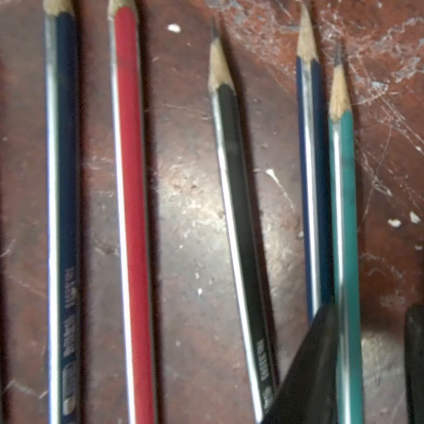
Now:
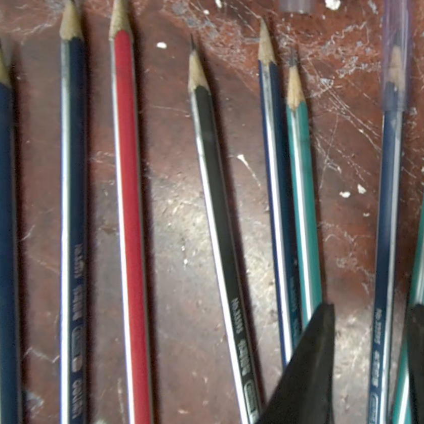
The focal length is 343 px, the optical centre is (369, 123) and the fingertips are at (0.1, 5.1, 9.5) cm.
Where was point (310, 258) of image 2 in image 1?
[350, 296]
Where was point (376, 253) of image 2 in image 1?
out of view
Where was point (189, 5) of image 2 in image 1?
out of view
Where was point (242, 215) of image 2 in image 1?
[269, 241]
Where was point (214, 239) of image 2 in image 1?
[236, 267]
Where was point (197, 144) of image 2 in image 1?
[218, 155]
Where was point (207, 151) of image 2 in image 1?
[231, 165]
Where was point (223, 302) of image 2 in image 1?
[245, 340]
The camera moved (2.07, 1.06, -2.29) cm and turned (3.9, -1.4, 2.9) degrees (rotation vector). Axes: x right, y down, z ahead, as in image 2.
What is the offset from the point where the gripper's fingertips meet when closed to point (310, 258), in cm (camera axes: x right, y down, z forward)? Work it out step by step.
Match in image 1: (350, 296)
Lens distortion: small
Corrected for the turn = (350, 296) rotated by (-3.9, 1.4, -2.9) degrees = (368, 327)
Parallax in y = 327 - 258 = 69 px
Pixels from centre = 327 - 123 = 204 px
Depth = (focal length * move down - pixels from centre * move ahead) / parallax = (343 * 1.06 - 204 * (-2.29)) / 69 = (363.58 - (-467.16)) / 69 = 830.74 / 69 = 12.0 cm
Right of the camera: about -2.1 cm
Down from the camera: about 4.4 cm
From the fingertips = (right, down, depth) - fingertips = (-2.1, 4.4, 12.0) - (0.1, 5.1, 9.5) = (-2.2, -0.7, 2.5) cm
Between the fingers? no
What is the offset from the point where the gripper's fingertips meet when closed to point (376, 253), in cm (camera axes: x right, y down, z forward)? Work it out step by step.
Match in image 1: out of view, so can't triangulate
Depth by eye: about 12.3 cm
Right of the camera: about 0.3 cm
Down from the camera: about 4.4 cm
From the fingertips = (right, down, depth) - fingertips = (0.3, 4.4, 12.3) - (0.1, 5.1, 9.5) = (0.2, -0.7, 2.8) cm
Between the fingers? no
